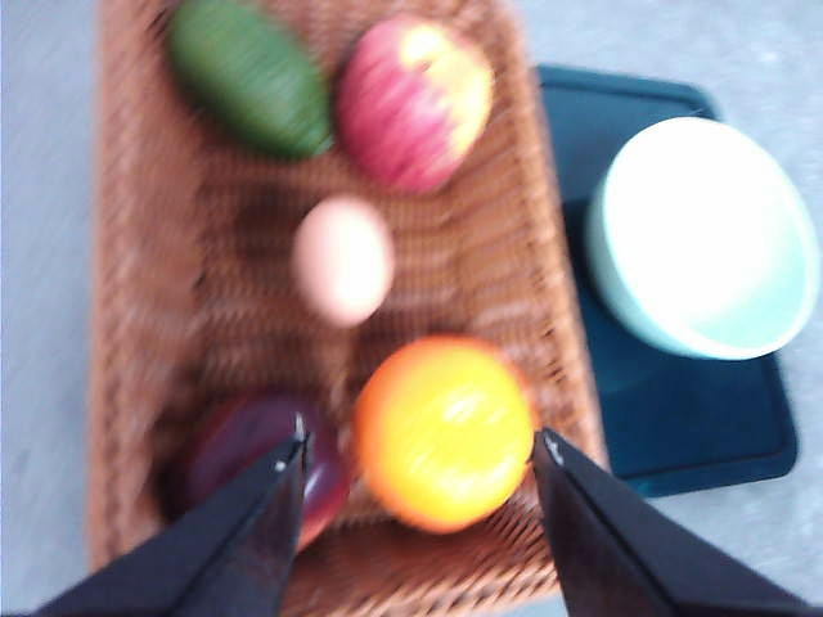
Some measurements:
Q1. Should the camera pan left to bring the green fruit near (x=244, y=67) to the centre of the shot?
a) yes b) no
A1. a

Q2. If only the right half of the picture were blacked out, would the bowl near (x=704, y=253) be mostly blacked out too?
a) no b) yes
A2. b

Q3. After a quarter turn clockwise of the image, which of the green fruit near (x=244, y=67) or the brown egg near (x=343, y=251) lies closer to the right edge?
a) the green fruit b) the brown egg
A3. a

